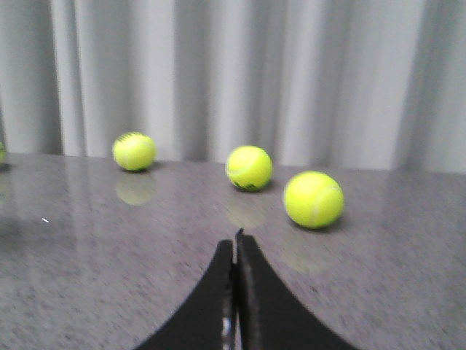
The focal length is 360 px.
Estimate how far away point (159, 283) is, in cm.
32.6
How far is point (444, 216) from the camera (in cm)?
47.8
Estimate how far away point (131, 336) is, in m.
0.265
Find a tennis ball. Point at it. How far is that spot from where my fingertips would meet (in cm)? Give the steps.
Where the fingertips would meet: at (239, 265), depth: about 11.7 cm
Tennis ball: at (313, 196), depth: about 40.5 cm
Forward = object depth - fingertip depth = 40.5 - 11.7 = 28.8 cm
Right of the fingertips: about 9.1 cm
Down from the fingertips: about 0.2 cm
Straight-line distance = sqrt(forward^2 + right^2 + down^2) = sqrt(28.8^2 + 9.1^2 + 0.2^2) = 30.2 cm
